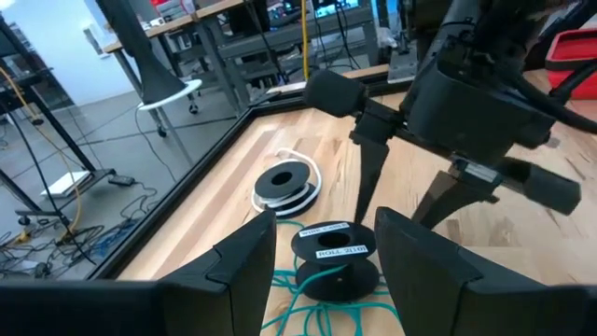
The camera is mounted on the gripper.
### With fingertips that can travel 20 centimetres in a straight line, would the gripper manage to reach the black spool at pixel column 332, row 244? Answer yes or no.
Yes.

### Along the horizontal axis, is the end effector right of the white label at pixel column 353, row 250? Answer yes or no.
No.

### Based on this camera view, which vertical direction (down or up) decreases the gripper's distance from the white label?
down

